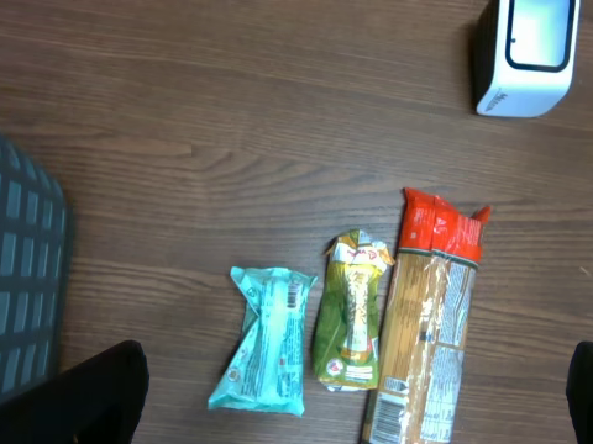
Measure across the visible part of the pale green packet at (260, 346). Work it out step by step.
Actual size: about 12.1 cm
Opposite edges: (255, 410), (268, 269)
Size in pixels = sqrt((268 - 255)^2 + (410 - 269)^2) = 142 px
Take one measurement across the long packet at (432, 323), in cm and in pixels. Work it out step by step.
Actual size: about 7.6 cm
Opposite edges: (385, 315), (466, 329)
Size in pixels = sqrt((466 - 385)^2 + (329 - 315)^2) = 82 px
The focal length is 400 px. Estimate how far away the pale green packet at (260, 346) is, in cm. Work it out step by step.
Depth = focal length * actual size / size in pixels = 400 * 12.1 / 142 = 34.1 cm
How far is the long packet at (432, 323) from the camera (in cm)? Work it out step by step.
Depth = focal length * actual size / size in pixels = 400 * 7.6 / 82 = 37.1 cm
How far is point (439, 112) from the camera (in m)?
0.455
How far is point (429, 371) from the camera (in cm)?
35.6
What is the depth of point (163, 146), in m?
0.397
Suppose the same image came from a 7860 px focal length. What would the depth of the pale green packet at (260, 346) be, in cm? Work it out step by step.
Depth = focal length * actual size / size in pixels = 7860 * 12.1 / 142 = 669.8 cm
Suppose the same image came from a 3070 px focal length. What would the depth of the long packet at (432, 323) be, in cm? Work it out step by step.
Depth = focal length * actual size / size in pixels = 3070 * 7.6 / 82 = 284.5 cm
